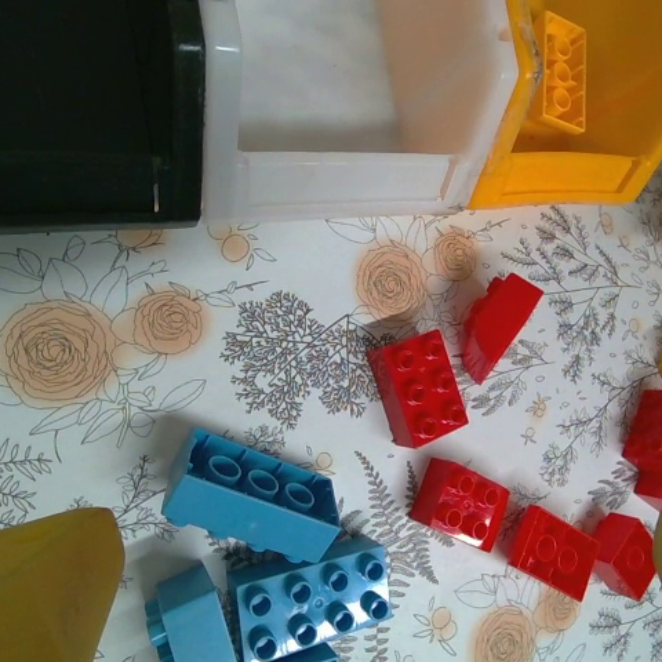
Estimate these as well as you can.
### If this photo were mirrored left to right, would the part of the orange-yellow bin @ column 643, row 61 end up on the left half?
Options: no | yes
yes

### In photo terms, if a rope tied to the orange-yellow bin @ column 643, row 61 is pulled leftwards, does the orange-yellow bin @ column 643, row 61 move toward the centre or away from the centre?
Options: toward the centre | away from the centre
toward the centre

